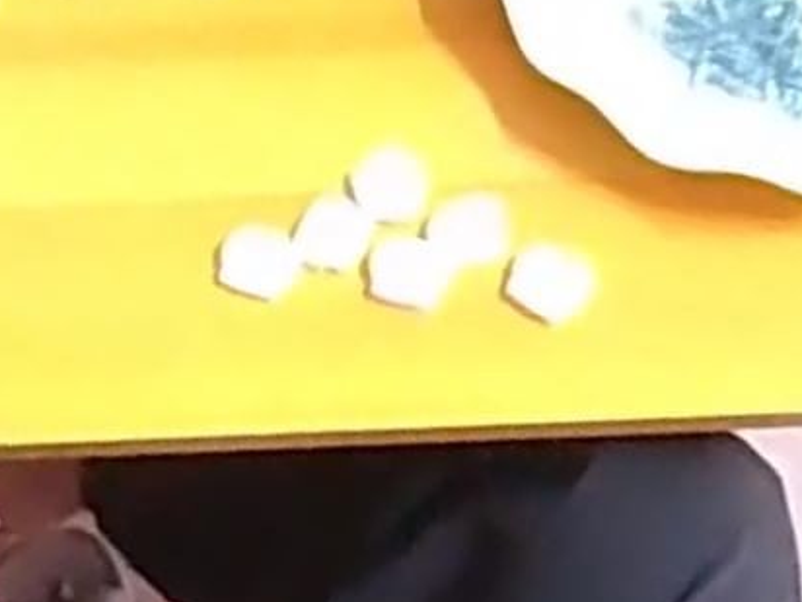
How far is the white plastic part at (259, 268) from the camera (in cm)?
45.3
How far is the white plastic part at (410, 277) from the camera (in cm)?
45.1
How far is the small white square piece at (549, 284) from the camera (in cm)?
44.7
